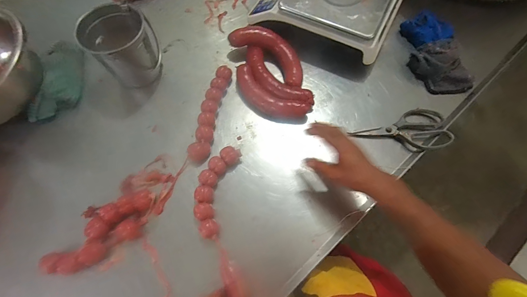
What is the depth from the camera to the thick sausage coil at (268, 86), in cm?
59.8
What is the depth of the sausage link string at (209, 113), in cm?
57.2
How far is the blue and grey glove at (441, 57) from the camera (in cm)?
61.4
